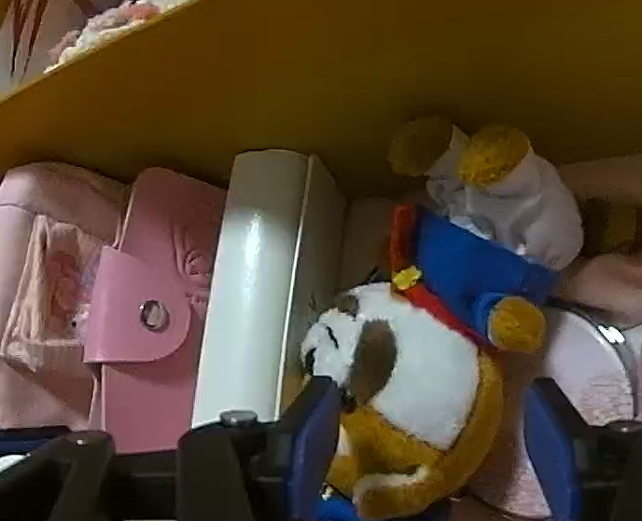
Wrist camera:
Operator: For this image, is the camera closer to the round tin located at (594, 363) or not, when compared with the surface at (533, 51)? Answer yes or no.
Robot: no
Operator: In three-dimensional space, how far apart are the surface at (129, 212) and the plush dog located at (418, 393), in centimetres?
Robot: roughly 12.2 centimetres
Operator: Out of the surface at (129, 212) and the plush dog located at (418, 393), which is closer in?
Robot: the plush dog located at (418, 393)
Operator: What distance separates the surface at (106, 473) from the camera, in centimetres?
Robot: roughly 8.7 centimetres
